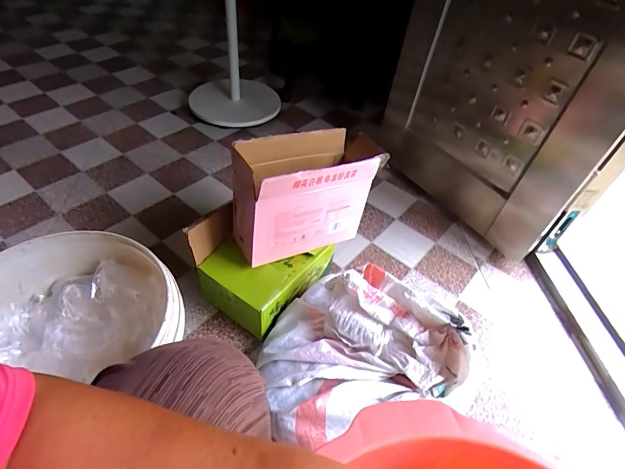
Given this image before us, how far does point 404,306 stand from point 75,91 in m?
1.221

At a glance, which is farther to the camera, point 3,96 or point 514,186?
point 3,96

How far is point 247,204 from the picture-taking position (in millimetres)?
766

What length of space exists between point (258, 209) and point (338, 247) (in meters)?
0.403

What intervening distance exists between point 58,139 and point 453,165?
1186 mm

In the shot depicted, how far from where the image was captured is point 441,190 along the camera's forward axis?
1.300m

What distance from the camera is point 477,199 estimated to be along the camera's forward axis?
1128 millimetres

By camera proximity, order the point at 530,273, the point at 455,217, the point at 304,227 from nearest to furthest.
1. the point at 304,227
2. the point at 530,273
3. the point at 455,217

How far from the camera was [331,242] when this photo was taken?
88.9cm

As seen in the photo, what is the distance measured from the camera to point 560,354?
2.963 feet

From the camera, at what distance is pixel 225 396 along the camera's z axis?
1.037 ft

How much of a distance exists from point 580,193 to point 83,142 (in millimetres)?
1347

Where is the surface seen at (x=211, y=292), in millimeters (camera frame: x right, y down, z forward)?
(-222, 128, 832)

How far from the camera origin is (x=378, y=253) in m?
1.060

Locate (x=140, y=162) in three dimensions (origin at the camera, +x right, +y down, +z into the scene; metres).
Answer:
(-0.504, -0.210, 1.113)

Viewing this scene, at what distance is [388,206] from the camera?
1.203m

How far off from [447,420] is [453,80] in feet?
3.114

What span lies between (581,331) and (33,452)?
1.095 metres

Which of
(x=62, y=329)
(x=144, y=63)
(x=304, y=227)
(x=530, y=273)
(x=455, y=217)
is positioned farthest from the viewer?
(x=144, y=63)

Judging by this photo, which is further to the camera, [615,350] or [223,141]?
[223,141]

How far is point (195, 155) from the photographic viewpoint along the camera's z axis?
1184 millimetres

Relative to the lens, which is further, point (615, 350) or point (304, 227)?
point (615, 350)

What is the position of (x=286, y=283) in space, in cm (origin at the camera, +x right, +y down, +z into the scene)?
(-5.5, 10.5, 80.8)
